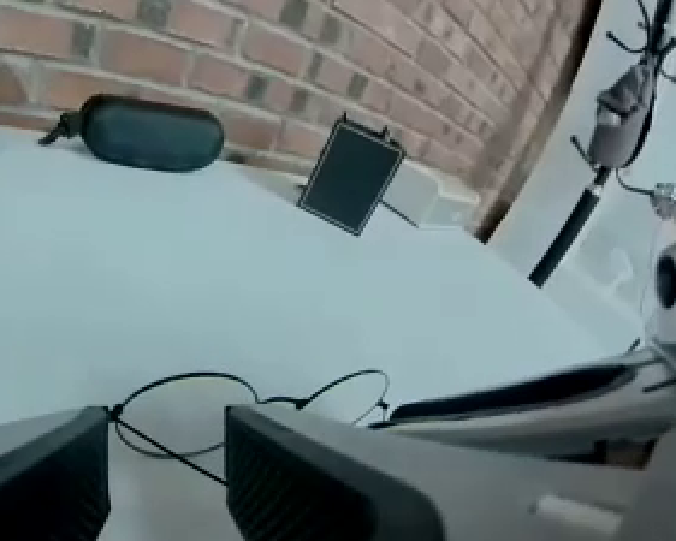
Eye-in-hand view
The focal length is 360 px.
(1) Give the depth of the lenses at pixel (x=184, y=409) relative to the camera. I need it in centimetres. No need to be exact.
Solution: 16 centimetres
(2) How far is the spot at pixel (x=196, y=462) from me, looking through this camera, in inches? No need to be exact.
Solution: 6 inches
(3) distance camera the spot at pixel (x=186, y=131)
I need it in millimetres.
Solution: 337 millimetres
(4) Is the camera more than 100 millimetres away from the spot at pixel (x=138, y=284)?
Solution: Yep
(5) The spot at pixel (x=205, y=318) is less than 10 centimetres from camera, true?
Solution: Nope
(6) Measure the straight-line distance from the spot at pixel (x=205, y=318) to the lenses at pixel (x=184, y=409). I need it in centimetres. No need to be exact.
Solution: 7 centimetres
